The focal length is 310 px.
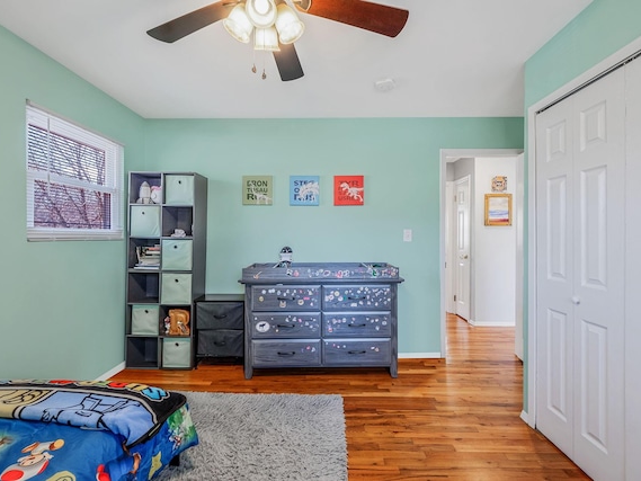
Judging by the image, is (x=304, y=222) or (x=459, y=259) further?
(x=459, y=259)

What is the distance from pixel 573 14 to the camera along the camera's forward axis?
1.71 meters

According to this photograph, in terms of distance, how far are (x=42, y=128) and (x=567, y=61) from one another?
3.36m

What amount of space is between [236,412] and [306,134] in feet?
8.37

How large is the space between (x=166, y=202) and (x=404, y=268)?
7.99 feet

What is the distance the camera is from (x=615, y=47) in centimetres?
149

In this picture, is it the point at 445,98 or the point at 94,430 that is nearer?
the point at 94,430

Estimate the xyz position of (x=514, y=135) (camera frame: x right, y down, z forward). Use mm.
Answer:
(1968, -1063, 3173)

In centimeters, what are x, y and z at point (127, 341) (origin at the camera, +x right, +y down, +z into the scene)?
(-183, 97, 296)

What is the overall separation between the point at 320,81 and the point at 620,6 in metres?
1.71

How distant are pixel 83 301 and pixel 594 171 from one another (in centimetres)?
351

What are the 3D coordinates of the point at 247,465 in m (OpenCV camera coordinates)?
(-0.39, 1.20, 1.66)

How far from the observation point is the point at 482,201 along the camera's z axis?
171 inches

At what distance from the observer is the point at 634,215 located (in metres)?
1.39

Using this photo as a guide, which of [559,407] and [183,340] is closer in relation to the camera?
[559,407]

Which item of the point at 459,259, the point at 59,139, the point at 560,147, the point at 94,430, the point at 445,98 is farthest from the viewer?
the point at 459,259

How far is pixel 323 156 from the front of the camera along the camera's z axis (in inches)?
127

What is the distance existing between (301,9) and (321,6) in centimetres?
9

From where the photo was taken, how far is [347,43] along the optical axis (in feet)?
6.41

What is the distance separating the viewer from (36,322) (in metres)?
2.07

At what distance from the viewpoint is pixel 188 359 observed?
2.91m

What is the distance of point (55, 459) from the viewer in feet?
3.76

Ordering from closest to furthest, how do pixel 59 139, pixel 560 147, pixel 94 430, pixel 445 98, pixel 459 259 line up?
pixel 94 430, pixel 560 147, pixel 59 139, pixel 445 98, pixel 459 259
